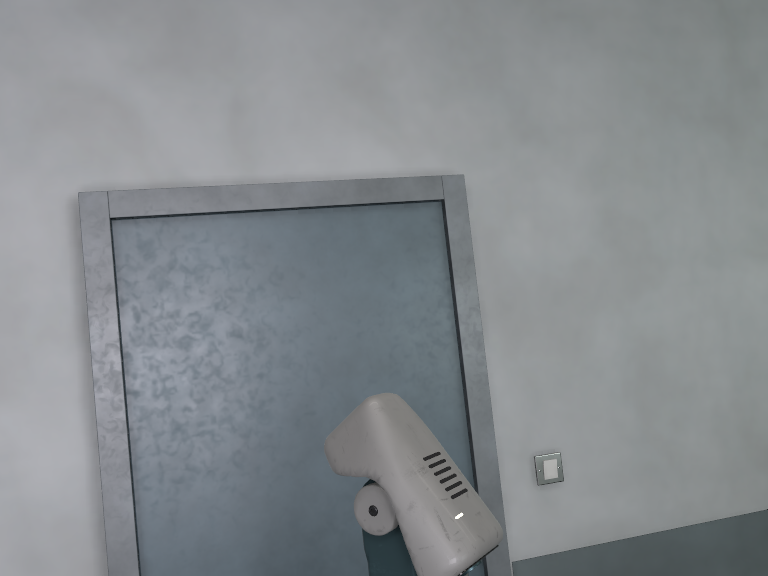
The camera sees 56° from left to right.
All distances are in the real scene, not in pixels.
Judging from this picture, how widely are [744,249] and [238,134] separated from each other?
1668 mm

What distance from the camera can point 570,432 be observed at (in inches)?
85.73

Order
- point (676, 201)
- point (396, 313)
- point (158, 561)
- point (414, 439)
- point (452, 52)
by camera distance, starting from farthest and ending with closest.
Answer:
point (676, 201) > point (452, 52) > point (396, 313) > point (158, 561) > point (414, 439)

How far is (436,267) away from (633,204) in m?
0.716

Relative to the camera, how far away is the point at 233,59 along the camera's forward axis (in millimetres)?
2019

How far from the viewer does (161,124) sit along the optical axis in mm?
1950

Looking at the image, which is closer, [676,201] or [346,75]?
[346,75]

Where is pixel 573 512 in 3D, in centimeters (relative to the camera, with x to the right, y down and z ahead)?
(56.0, 66.4, 215.5)

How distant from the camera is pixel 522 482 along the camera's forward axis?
2.122 metres

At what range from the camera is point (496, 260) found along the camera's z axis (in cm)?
216.9

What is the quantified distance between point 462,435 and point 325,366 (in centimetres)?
43.7

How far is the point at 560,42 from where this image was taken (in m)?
2.300

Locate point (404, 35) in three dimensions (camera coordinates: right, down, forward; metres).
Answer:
(0.061, -0.749, 2.162)

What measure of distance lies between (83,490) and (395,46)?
1.484 meters

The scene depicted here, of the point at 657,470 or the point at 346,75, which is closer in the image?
the point at 346,75

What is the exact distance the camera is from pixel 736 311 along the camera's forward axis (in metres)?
2.376

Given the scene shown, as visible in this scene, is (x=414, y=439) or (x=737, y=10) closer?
(x=414, y=439)

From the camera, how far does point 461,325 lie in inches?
80.93

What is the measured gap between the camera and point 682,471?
226.5 cm

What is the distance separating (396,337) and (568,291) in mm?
578

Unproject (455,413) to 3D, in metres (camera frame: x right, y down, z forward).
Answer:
(0.201, 0.352, 2.046)

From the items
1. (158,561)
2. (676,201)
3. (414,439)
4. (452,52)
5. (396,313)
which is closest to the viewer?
(414,439)

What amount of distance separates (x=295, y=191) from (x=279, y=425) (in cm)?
62.5
